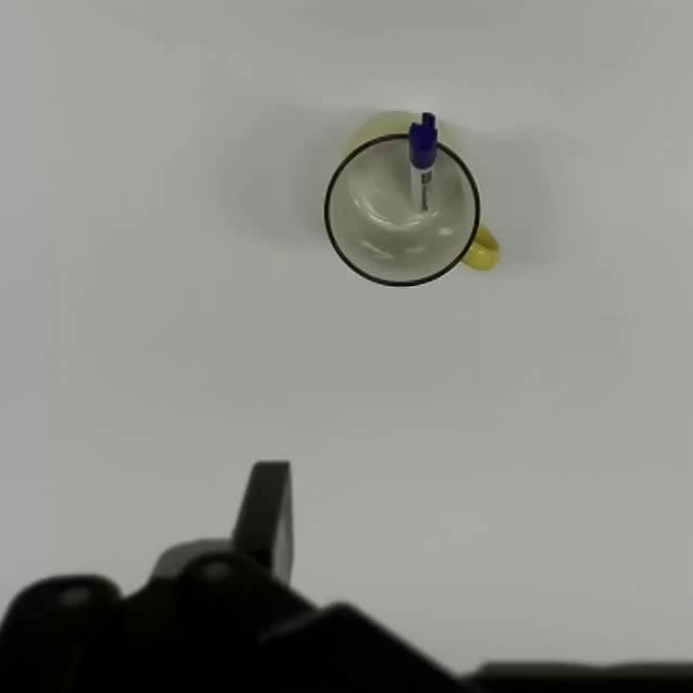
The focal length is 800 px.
gripper opening for the mug: 9.9 centimeters.
more distant: the mug or the marker: The mug.
